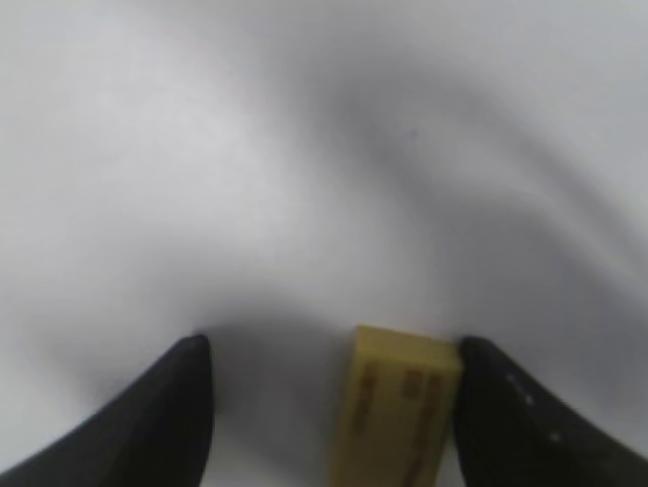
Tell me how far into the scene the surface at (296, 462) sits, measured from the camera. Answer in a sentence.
The depth at the surface at (296, 462) is 128 millimetres.
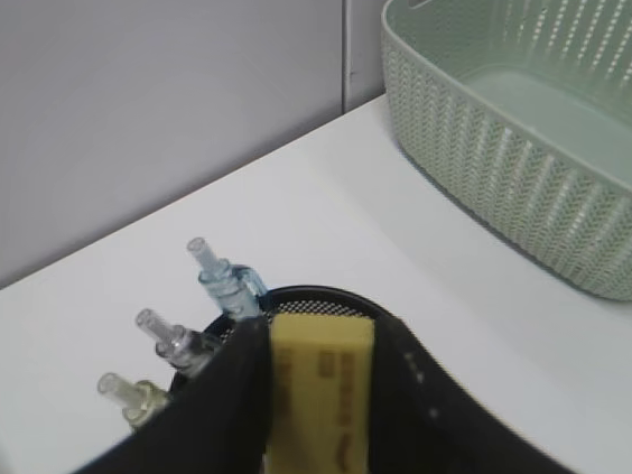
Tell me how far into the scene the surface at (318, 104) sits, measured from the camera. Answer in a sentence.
The depth at the surface at (318, 104) is 367 millimetres.
